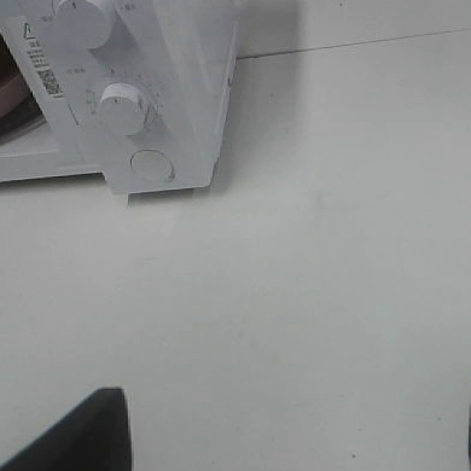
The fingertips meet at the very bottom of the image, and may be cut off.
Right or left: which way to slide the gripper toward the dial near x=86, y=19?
From what I can see, left.
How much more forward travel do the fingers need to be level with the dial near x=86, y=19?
35.0cm more.
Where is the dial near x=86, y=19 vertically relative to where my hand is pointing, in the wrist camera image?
Jog 8.5cm up.
